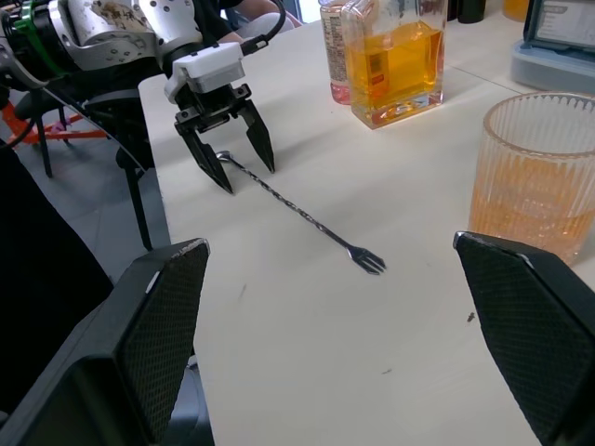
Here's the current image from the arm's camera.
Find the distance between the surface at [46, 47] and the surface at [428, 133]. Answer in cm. 35.7 cm
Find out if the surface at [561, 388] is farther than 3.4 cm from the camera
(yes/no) yes
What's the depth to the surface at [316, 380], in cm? 20.5 cm
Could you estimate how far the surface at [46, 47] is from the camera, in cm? 30.8 cm
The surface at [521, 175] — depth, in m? 0.195 m
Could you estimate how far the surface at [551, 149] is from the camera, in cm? 22.7 cm
